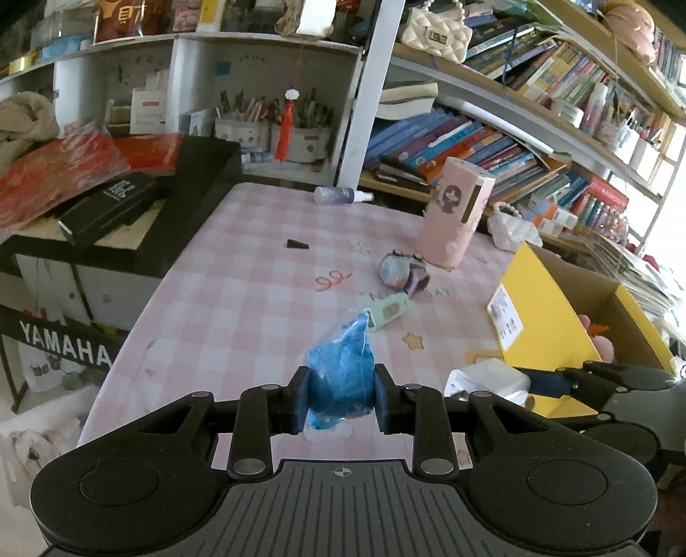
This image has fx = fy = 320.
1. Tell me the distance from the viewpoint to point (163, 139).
20.4 in
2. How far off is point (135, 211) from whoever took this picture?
15.1 in
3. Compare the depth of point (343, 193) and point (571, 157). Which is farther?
point (571, 157)
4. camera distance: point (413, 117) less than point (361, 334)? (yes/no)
no
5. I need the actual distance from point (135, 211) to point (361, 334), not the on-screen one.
16.3 in
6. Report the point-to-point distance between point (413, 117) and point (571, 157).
20.9 in
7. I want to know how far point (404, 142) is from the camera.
25.3 in
